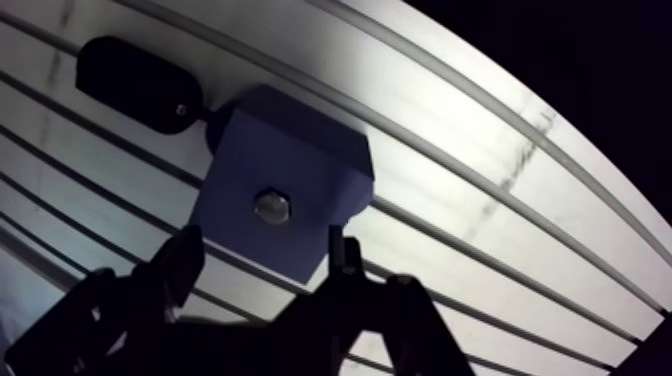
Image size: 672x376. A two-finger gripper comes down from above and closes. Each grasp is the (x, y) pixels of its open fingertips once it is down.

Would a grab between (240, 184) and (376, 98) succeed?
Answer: No

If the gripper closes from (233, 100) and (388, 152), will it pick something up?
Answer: Yes

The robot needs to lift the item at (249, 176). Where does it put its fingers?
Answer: [[210, 144], [329, 237]]

